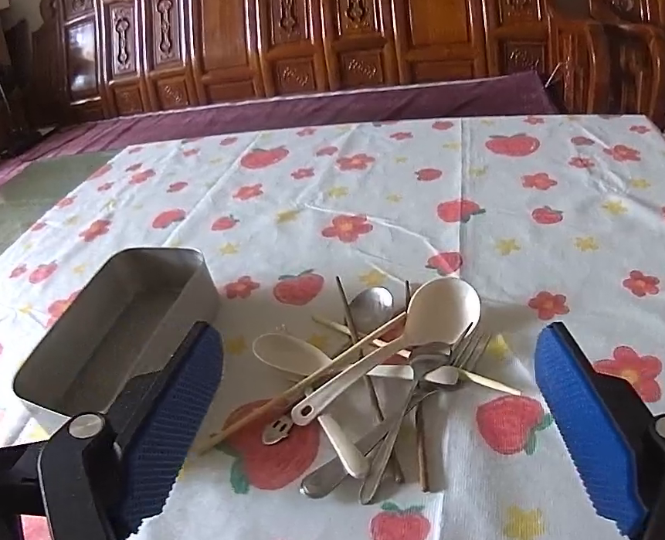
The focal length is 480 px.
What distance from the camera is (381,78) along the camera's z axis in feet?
4.385

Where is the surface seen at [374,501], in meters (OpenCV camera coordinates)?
(0.023, 0.147, 0.274)

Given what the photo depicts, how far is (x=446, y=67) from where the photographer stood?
126.3cm

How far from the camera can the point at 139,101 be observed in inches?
63.71

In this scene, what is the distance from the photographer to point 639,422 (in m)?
0.071

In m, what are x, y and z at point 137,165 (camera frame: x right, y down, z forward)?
(-0.373, -0.186, 0.832)

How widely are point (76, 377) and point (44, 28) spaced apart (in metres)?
1.966

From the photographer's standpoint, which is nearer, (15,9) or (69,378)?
(69,378)

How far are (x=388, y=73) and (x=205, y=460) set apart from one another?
1261 mm

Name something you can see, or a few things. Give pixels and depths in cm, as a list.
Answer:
- tablecloth (575, 242): 43.1 cm
- tray (89, 343): 42.7 cm

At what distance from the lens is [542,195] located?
509mm

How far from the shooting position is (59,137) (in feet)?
5.300

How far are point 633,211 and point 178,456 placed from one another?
519mm

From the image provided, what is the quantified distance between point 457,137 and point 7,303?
688mm

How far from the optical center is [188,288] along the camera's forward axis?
402 millimetres

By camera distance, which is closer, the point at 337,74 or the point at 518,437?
the point at 518,437

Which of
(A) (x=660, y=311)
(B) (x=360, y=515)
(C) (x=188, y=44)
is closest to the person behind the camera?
(B) (x=360, y=515)

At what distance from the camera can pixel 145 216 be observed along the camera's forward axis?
647mm
